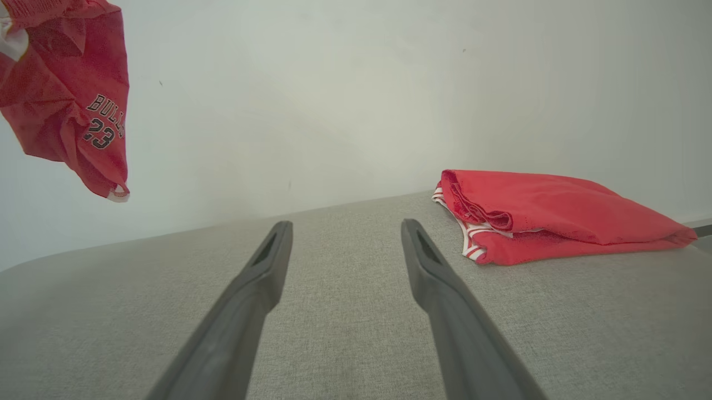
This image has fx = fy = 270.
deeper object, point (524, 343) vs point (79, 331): point (79, 331)
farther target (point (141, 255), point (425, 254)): point (141, 255)
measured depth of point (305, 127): 541 mm
